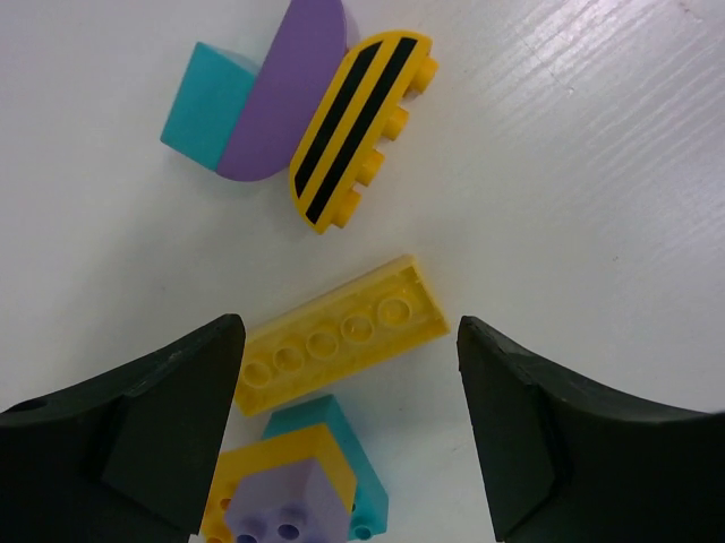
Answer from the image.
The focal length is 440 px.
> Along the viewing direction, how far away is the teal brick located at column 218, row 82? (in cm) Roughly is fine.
12 centimetres
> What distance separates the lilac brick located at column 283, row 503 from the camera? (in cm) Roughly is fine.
14 centimetres
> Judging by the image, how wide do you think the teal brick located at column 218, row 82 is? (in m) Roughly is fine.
0.02 metres
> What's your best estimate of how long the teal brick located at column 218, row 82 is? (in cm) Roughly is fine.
3 centimetres
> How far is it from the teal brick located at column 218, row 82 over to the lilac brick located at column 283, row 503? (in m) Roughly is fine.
0.13 metres
